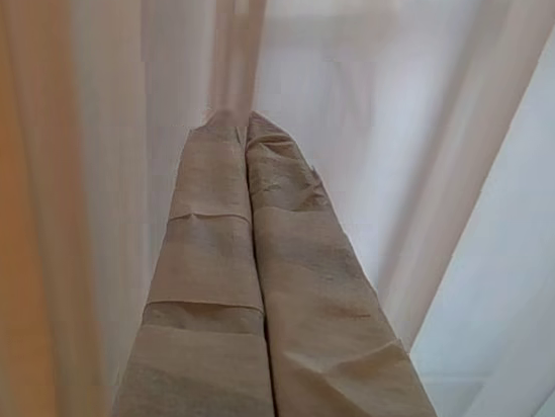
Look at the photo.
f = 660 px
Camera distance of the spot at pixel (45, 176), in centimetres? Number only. 51.9
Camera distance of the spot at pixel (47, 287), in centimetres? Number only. 59.3
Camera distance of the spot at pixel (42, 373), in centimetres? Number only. 64.8
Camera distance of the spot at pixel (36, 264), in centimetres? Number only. 55.9
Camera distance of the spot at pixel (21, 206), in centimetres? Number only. 51.4
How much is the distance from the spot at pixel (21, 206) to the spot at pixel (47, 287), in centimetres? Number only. 10.9
